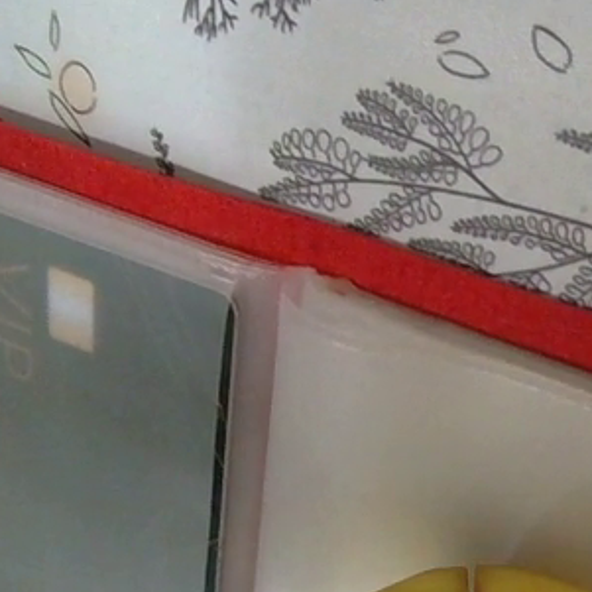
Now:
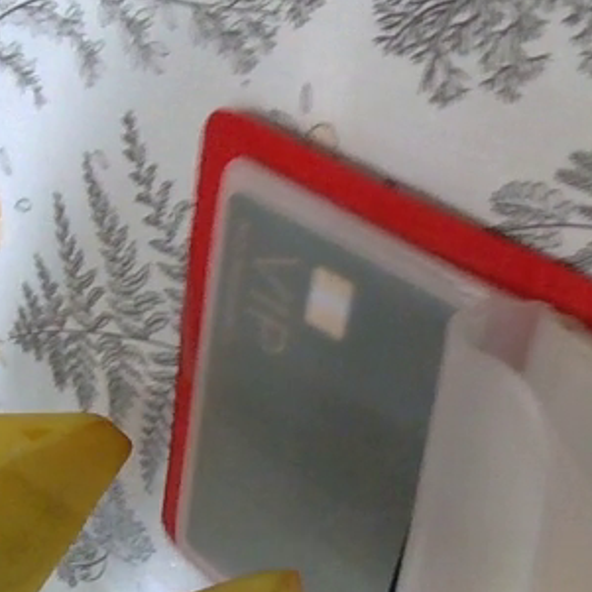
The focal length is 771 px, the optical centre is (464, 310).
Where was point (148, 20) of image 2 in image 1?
out of view
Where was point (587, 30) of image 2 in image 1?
out of view
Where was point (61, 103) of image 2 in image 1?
out of view
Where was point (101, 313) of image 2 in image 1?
out of view
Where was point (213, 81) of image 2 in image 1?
out of view
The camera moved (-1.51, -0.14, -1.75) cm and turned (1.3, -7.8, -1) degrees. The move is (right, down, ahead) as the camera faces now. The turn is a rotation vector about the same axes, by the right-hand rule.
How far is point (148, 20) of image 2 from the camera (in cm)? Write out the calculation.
In image 1: out of view, so can't triangulate
Estimated depth ≈ 15.3 cm
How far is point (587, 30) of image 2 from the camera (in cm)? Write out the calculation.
In image 1: out of view, so can't triangulate
Estimated depth ≈ 10.5 cm
